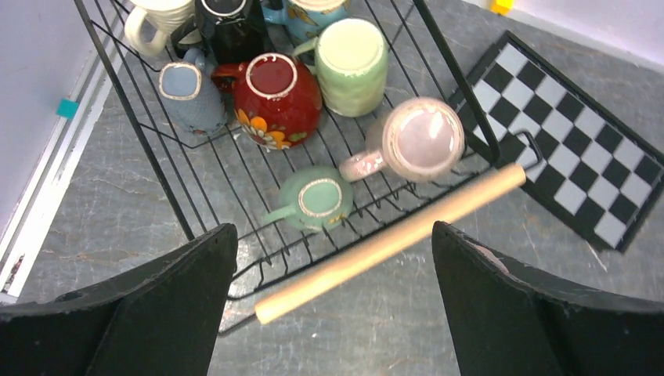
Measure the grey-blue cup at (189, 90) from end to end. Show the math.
Actual size ≈ 9.1 cm
Edges: (182, 60), (200, 135)
Size in pixels = sqrt((200 - 182)^2 + (135 - 60)^2) = 77 px
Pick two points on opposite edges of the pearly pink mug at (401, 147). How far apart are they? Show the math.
Actual size ≈ 7.2 cm
Edges: (401, 176), (402, 103)
Size in pixels = sqrt((402 - 401)^2 + (176 - 103)^2) = 73 px
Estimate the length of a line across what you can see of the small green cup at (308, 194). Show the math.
Actual size ≈ 7.3 cm
Edges: (308, 168), (308, 229)
Size in pixels = 229 - 168 = 61 px
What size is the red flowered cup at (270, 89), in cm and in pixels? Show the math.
Actual size ≈ 10.9 cm
Edges: (252, 60), (302, 141)
Size in pixels = sqrt((302 - 252)^2 + (141 - 60)^2) = 95 px
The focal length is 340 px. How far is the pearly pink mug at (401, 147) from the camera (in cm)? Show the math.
Depth = focal length * actual size / size in pixels = 340 * 7.2 / 73 = 33.5 cm
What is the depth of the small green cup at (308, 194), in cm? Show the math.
Depth = focal length * actual size / size in pixels = 340 * 7.3 / 61 = 40.7 cm
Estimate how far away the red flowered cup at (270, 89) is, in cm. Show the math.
Depth = focal length * actual size / size in pixels = 340 * 10.9 / 95 = 39.0 cm
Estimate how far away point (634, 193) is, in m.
0.47
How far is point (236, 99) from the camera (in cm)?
39.2
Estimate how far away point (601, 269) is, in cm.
49.0
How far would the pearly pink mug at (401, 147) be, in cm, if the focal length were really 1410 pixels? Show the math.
Depth = focal length * actual size / size in pixels = 1410 * 7.2 / 73 = 139.1 cm
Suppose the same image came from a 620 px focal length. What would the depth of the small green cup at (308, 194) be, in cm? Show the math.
Depth = focal length * actual size / size in pixels = 620 * 7.3 / 61 = 74.2 cm
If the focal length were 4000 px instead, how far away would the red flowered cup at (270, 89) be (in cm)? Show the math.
Depth = focal length * actual size / size in pixels = 4000 * 10.9 / 95 = 458.9 cm
